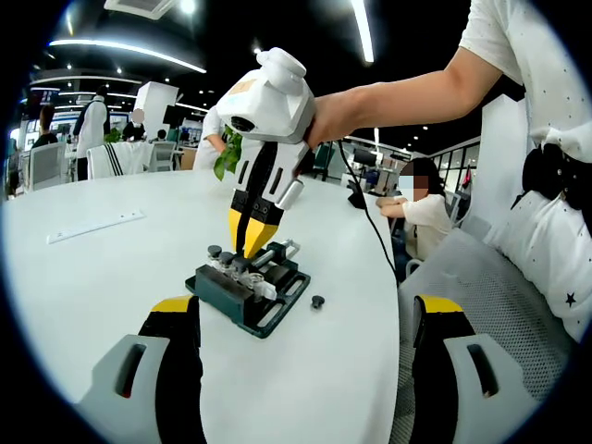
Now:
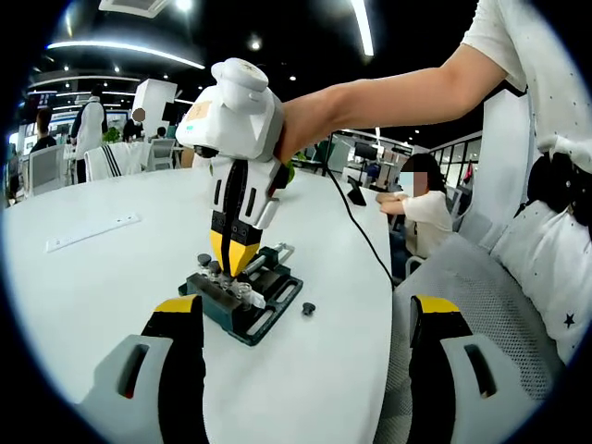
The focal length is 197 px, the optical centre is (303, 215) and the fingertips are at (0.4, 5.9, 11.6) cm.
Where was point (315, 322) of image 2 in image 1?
[324, 315]
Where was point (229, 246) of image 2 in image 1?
[248, 224]
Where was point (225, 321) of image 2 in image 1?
[235, 312]
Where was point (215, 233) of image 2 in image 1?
[235, 212]
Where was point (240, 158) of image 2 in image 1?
[270, 140]
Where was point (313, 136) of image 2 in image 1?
[339, 127]
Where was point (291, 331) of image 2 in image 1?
[301, 324]
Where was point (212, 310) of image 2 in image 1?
[222, 301]
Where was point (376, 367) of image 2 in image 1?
[382, 364]
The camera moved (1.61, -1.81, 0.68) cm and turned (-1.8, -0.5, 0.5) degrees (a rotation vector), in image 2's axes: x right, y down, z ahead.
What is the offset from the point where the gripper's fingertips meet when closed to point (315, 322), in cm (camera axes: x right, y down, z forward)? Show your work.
Match in image 1: (324, 315)
Lens distortion: too large to triangulate
Depth ≈ 24.2 cm
Right of the camera ≈ 1.6 cm
Down from the camera ≈ 14.7 cm
Offset = (right, down, depth) − fingertips = (1.6, 14.7, 24.2) − (0.4, 5.9, 11.6) = (1.2, 8.8, 12.6) cm
If I closed now, would that point be between the fingertips? no
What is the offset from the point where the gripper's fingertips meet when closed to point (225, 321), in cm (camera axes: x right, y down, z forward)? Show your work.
Match in image 1: (235, 312)
Lens distortion: too large to triangulate
Depth ≈ 18.7 cm
Right of the camera ≈ -8.9 cm
Down from the camera ≈ 12.1 cm
Offset = (right, down, depth) − fingertips = (-8.9, 12.1, 18.7) − (0.4, 5.9, 11.6) = (-9.3, 6.2, 7.1) cm
If I closed now, would that point be between the fingertips? no
